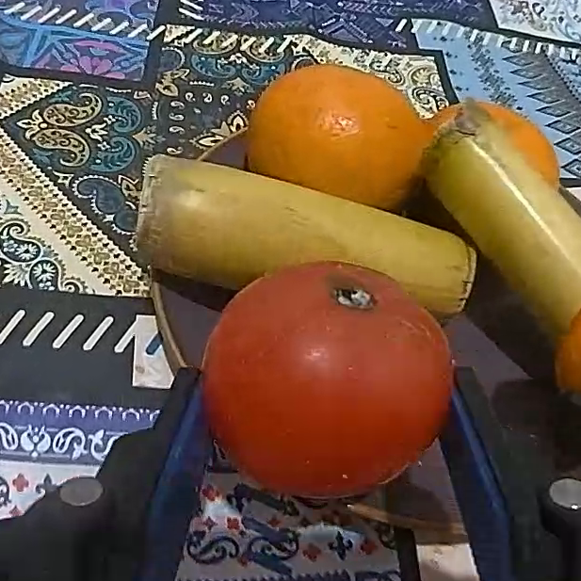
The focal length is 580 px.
Splitting the photo down the middle, which half would be wrong to throw away if the part of the dark round plate at pixel x=497, y=339 is needed, right or left?
[A] left
[B] right
B
To get the dark round plate at pixel x=497, y=339 out of the picture by the shortest sideways route, do I slide it left or right?
[A] right
[B] left
A
